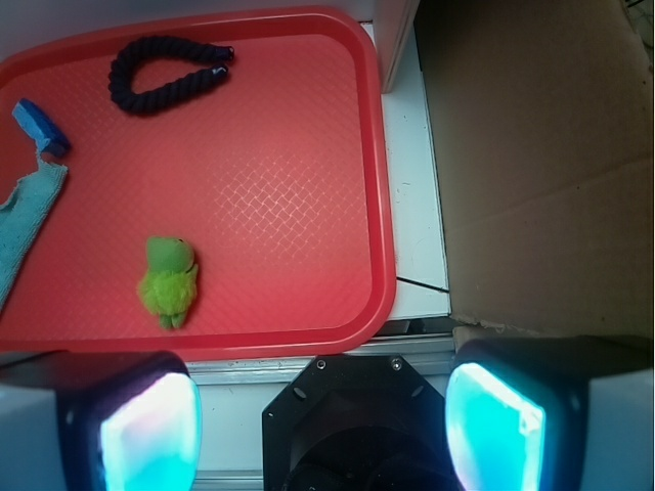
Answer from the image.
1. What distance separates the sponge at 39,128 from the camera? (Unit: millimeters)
Roughly 274mm from the viewpoint.
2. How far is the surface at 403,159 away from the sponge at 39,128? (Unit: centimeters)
Looks like 32.1cm.
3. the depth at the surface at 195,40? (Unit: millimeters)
Roughly 302mm.
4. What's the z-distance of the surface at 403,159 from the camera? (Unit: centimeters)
Its depth is about 29.6cm.
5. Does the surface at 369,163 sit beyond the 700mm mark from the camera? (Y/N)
N.
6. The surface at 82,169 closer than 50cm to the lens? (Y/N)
Y.
